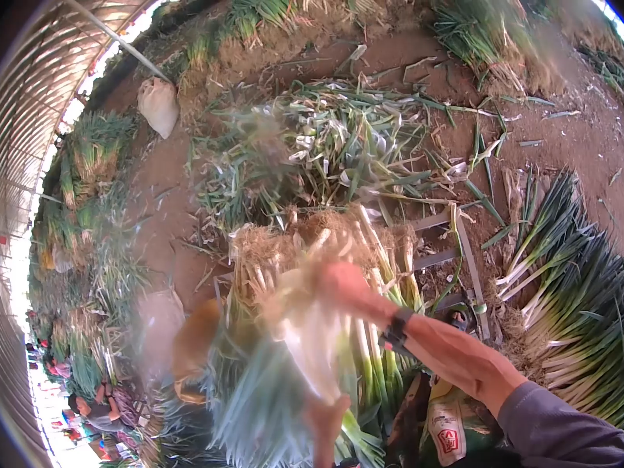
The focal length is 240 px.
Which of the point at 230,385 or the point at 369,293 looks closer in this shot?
the point at 369,293

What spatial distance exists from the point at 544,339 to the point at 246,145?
5.982 ft

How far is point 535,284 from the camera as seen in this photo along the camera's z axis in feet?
2.50

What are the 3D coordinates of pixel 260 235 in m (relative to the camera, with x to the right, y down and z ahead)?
(-0.183, 0.003, 0.847)

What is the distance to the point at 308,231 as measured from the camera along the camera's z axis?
804 millimetres

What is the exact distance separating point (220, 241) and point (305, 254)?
0.98 metres

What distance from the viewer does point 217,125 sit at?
1773 millimetres

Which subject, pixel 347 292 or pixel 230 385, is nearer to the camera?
pixel 347 292

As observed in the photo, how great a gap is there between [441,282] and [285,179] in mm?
953

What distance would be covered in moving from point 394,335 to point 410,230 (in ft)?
2.01

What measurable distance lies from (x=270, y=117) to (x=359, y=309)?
1.25m

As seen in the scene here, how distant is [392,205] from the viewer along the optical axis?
1.15m

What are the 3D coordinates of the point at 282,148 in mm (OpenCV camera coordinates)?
(-157, -445, 1202)

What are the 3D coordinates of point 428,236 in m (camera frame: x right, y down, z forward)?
(0.569, 0.007, 1.083)

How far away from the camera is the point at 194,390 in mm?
996

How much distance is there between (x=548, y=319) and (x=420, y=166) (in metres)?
1.02

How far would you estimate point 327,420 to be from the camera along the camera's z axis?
33.6cm

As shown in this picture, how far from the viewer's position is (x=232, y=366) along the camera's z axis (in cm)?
68.4

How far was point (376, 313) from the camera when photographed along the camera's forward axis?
0.33 meters

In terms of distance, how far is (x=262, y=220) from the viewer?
1348mm
